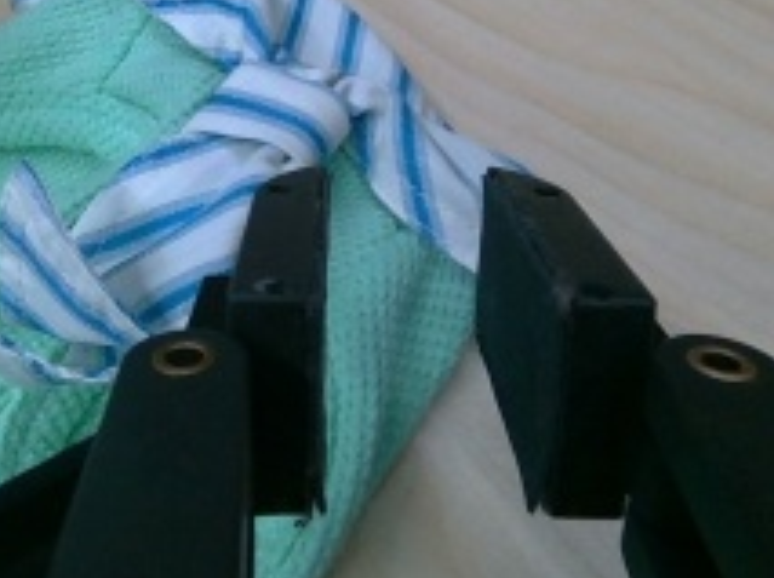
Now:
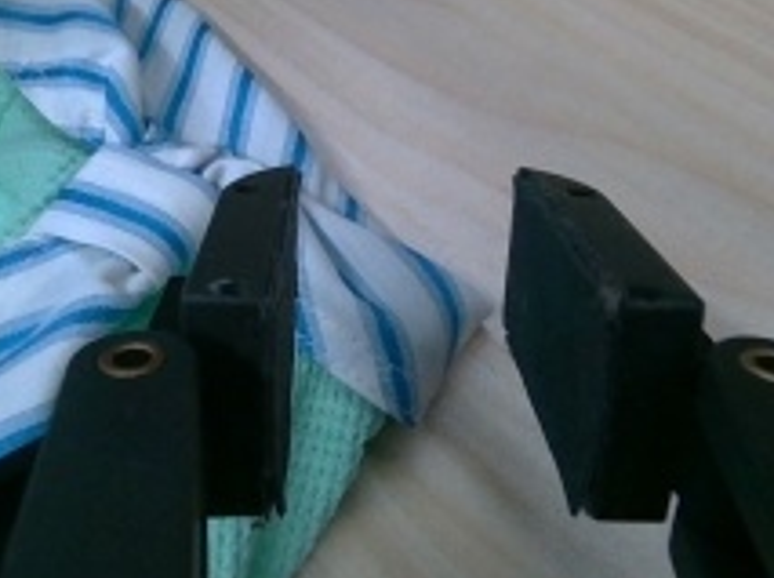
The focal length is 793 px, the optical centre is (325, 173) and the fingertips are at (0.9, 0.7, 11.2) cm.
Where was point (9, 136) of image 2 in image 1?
[141, 58]
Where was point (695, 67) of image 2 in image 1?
[741, 29]
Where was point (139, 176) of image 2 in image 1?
[281, 85]
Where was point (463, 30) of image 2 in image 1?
out of view
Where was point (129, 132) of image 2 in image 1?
[265, 51]
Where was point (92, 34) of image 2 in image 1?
out of view
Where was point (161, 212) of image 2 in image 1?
[304, 114]
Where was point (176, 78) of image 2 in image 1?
[289, 15]
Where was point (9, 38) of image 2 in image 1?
out of view
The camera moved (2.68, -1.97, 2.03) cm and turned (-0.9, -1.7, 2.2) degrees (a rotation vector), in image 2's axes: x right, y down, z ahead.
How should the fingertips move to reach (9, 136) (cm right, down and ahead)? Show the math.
In image 1: (141, 58)
Lens distortion: small
Without the rotation = (141, 58) rotated by (0.9, 1.7, -2.2) degrees = (161, 53)
Parallax in x = 161 − 9 = 152 px
Pixels from centre = 161 − 325 = -164 px
Depth = (focal length × move right − pixels from centre × move ahead) / parallax = (793 × 2.68 − (-164) × 2.03) / 152 = (2125.24 − (-332.92)) / 152 = 2458.16 / 152 = 16.2 cm
Right of the camera = (x − centre x) × depth / focal length = (9 − 325) × 16.2 / 793 = -6.5 cm
Down from the camera = (y − centre y) × depth / focal length = (136 − 173) × 16.2 / 793 = -0.8 cm
Offset = (right, down, depth) − fingertips = (-6.5, -0.8, 16.2) − (0.9, 0.7, 11.2) = (-7.4, -1.5, 5.0) cm
Would the fingertips close on that exact spot? no
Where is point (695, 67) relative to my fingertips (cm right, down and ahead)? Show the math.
In image 1: (741, 29)
Lens distortion: small
Without the rotation = (741, 29) rotated by (0.9, 1.7, -2.2) degrees = (767, -3)
Parallax in x = 767 − 695 = 72 px
Pixels from centre = 767 − 325 = 442 px
Depth = (focal length × move right − pixels from centre × move ahead) / parallax = (793 × 2.68 − 442 × 2.03) / 72 = (2125.24 − 897.26) / 72 = 1227.98 / 72 = 17.1 cm
Right of the camera = (x − centre x) × depth / focal length = (695 − 325) × 17.1 / 793 = 8.0 cm
Down from the camera = (y − centre y) × depth / focal length = (67 − 173) × 17.1 / 793 = -2.3 cm
Offset = (right, down, depth) − fingertips = (8.0, -2.3, 17.1) − (0.9, 0.7, 11.2) = (7.1, -3.0, 5.9) cm
Would the fingertips close on that exact spot? no
